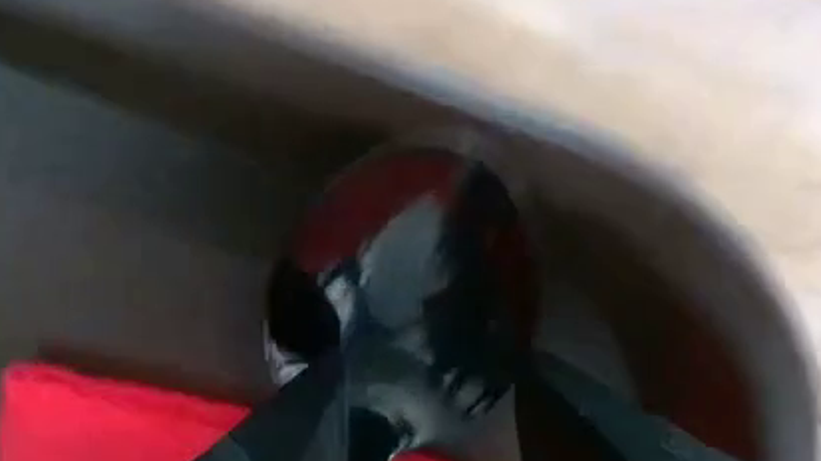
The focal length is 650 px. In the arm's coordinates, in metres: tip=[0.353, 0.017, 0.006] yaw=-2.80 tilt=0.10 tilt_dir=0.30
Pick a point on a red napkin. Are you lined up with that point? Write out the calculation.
Red napkin: at (98, 436)
Going straight down, the gripper lands at: (433, 379)
Gap right in the image ≈ -0.062 m
Gap up in the image ≈ -0.015 m
Image right, in the arm's axes = (cos(yaw), sin(yaw)) = (cos(-2.80), sin(-2.80)) = (-0.942, -0.335)
Image up, in the arm's axes = (-sin(yaw), cos(yaw)) = (0.335, -0.942)
Move = gap right * image right + gap up * image up = -0.062 * (-0.942, -0.335) + (-0.015) * (0.335, -0.942) = (0.053, 0.035) m
Target = tip + move = (0.353, 0.017) + (0.053, 0.035) = (0.406, 0.052) m
Length of the move = sqrt(0.053^2 + 0.035^2) = 0.064 m
Lined up (within 0.02 m)? 0.064 >= 0.02, so no
